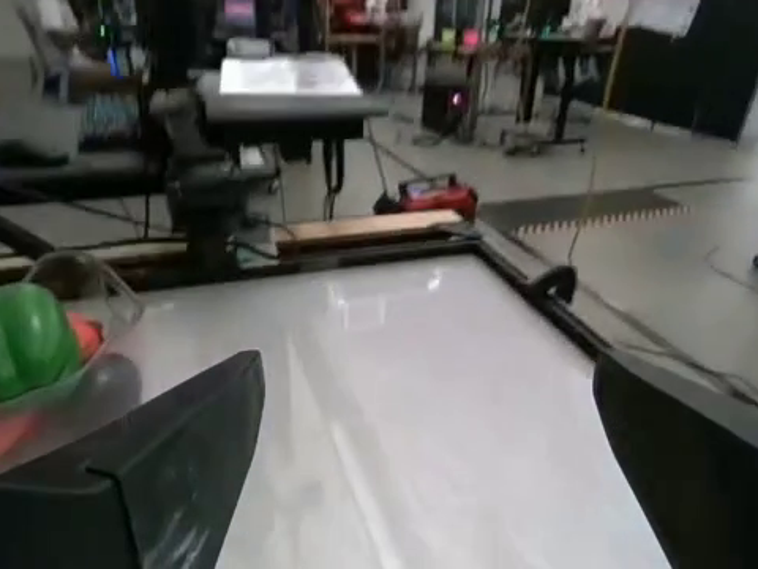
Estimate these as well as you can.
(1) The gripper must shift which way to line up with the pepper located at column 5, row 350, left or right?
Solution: left
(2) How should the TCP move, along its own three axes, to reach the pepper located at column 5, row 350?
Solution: left 25.0 cm; down 9.3 cm; forward 19.2 cm
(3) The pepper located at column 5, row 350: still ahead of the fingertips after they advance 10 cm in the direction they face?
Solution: yes
